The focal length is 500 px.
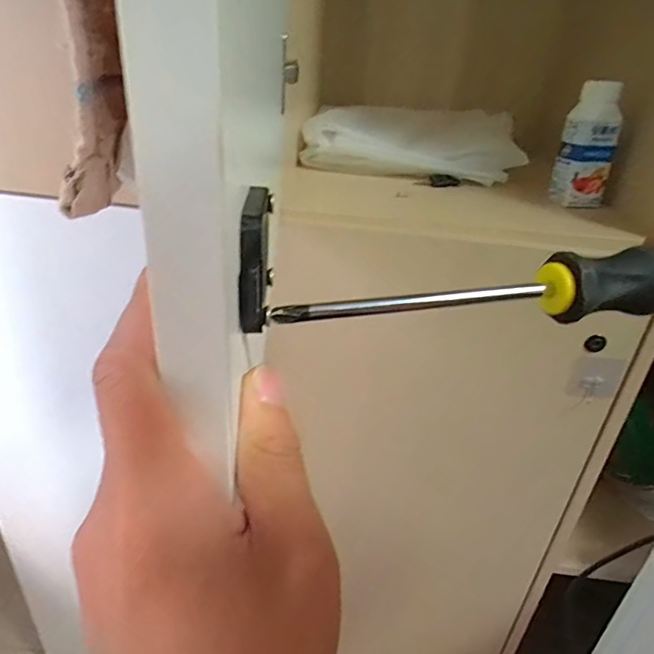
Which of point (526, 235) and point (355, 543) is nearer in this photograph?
point (526, 235)

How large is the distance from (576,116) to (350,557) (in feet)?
2.864

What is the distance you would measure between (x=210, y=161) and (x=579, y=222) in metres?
0.545

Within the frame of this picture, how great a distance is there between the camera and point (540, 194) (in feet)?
2.286

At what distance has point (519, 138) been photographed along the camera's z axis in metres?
1.170

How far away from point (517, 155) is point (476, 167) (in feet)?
0.229

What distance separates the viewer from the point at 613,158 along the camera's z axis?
0.585 meters

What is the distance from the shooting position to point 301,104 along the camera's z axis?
0.725 meters

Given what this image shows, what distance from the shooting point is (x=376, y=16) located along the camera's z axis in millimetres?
1156

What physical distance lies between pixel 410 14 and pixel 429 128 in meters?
0.296

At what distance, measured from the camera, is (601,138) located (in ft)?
1.880

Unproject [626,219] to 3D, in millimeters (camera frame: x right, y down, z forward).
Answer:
(378, -135, 629)

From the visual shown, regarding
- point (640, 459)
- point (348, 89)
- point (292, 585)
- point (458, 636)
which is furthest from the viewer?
point (348, 89)

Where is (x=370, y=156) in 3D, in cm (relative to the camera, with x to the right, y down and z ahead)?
(5.7, -22.3, 65.4)

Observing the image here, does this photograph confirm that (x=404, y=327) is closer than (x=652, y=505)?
Yes

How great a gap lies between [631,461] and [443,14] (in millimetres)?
854

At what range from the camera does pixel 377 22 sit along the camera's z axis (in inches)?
45.54

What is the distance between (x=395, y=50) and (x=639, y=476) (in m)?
1.042

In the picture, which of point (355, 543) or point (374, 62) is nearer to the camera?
point (355, 543)

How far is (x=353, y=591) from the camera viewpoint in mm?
1033

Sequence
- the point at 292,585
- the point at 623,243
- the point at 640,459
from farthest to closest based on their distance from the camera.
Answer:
1. the point at 640,459
2. the point at 623,243
3. the point at 292,585

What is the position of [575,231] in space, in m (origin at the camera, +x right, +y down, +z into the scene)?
(0.262, -0.100, 0.526)

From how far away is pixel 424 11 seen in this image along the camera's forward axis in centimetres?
99.7
